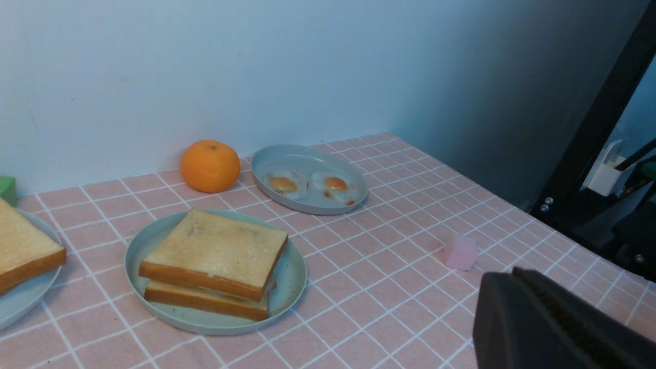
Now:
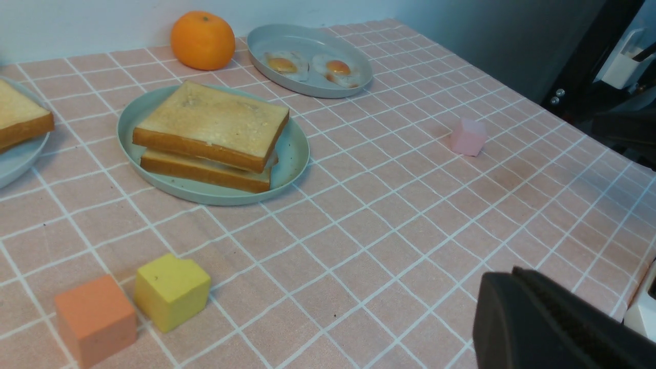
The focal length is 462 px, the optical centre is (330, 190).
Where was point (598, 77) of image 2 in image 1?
[585, 184]
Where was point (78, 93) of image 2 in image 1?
[91, 220]
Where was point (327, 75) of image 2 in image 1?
[325, 191]
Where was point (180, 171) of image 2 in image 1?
[182, 300]
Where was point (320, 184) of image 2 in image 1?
[317, 307]
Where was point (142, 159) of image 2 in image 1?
[146, 289]
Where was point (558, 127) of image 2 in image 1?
[548, 237]
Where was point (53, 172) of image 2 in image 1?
[61, 305]
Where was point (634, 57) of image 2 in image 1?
[617, 167]
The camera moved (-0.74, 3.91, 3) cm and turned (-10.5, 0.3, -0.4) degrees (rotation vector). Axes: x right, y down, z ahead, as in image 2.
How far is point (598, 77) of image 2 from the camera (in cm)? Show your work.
Same point in image 1: (585, 184)
Lens distortion: small
Corrected for the turn = (585, 184) rotated by (10.5, -0.3, 0.4) degrees = (587, 100)
Disparity in y = 100 − 77 = 23 px
Pixels from centre = 100 − 190 = -90 px
Depth = (focal length × move down − pixels from centre × move ahead) / disparity = (462 × 3.91 − (-90) × 3) / 23 = (1806.42 − (-270)) / 23 = 2076.42 / 23 = 90.3 cm
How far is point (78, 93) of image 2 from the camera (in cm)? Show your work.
Same point in image 1: (91, 220)
Lens distortion: small
Corrected for the turn = (91, 220) rotated by (10.5, -0.3, 0.4) degrees = (87, 133)
Disparity in y = 133 − 93 = 40 px
Pixels from centre = 133 − 190 = -57 px
Depth = (focal length × move down − pixels from centre × move ahead) / disparity = (462 × 3.91 − (-57) × 3) / 40 = (1806.42 − (-171)) / 40 = 1977.42 / 40 = 49.4 cm
